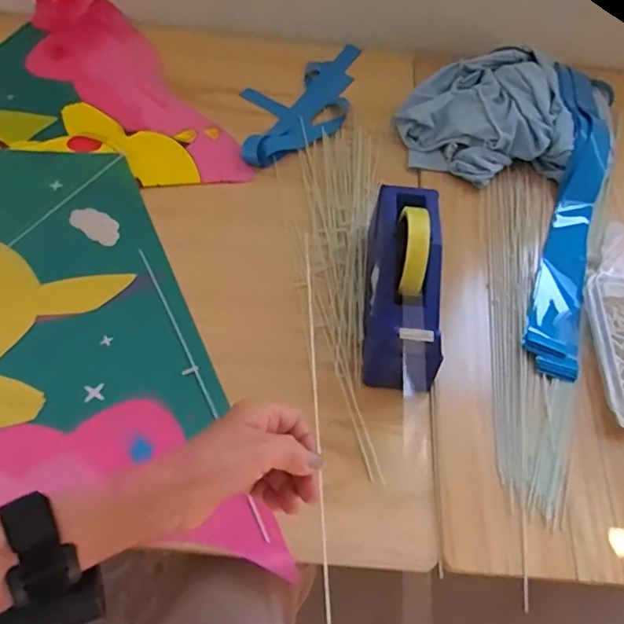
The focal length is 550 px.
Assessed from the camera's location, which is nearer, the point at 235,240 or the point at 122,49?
the point at 235,240

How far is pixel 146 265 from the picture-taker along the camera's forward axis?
636 mm

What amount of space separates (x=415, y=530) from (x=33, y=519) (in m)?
0.327

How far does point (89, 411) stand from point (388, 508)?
0.302 metres

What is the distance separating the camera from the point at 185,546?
47.6 cm

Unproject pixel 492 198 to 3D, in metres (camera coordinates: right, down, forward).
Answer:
(0.235, -0.148, 0.719)

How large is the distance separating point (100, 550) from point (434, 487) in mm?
310

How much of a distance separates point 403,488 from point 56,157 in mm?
598

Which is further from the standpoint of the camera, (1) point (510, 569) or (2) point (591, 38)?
(2) point (591, 38)

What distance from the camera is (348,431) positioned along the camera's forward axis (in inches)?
21.34

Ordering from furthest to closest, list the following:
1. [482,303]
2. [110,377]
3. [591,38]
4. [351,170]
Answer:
[591,38] → [351,170] → [482,303] → [110,377]

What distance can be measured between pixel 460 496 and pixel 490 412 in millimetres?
92

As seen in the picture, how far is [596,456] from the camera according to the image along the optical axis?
542 mm

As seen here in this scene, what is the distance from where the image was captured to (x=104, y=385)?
1.819 feet

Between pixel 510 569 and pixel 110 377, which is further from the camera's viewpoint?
pixel 110 377

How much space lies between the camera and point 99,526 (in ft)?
1.056

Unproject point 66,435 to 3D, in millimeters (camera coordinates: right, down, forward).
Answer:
(-234, 118, 526)

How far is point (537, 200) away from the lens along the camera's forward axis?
0.720 metres

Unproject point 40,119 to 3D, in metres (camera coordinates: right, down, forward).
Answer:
(-0.369, -0.262, 0.749)

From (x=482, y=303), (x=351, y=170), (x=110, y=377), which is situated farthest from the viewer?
(x=351, y=170)

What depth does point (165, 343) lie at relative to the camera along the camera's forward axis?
1.916 ft

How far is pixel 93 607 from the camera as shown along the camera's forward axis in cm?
35.1

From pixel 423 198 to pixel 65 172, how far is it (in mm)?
452
